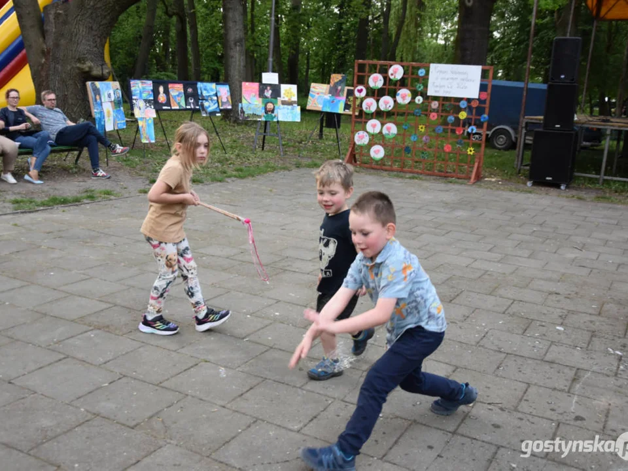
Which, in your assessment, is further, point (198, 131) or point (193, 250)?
point (193, 250)

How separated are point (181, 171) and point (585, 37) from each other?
2597 centimetres

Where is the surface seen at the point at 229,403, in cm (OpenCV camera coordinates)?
(-47, 92, 330)

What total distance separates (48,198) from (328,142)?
9.60 m

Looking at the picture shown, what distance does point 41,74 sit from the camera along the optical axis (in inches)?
460

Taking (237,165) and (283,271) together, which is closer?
(283,271)

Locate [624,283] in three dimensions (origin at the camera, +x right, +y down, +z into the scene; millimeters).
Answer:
(2927, 454, 5762)

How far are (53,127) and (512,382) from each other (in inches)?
328

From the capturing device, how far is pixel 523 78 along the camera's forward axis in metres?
27.4

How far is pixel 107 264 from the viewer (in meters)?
5.66

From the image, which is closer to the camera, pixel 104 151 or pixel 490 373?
pixel 490 373

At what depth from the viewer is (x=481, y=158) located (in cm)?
1187

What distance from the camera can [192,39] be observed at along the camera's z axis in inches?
1125

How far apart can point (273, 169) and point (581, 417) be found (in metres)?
9.30

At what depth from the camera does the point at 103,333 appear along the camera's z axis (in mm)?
4140

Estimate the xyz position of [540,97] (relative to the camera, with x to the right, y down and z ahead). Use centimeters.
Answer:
(623, -380, 1674)

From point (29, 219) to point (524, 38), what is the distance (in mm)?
24697

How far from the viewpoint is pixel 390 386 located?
2.73 m

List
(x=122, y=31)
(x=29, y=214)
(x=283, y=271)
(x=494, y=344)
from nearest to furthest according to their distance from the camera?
(x=494, y=344)
(x=283, y=271)
(x=29, y=214)
(x=122, y=31)

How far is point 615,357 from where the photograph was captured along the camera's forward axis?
13.5ft

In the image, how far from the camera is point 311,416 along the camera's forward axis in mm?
3219

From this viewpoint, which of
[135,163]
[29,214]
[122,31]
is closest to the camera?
[29,214]

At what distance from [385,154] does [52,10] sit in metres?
7.42
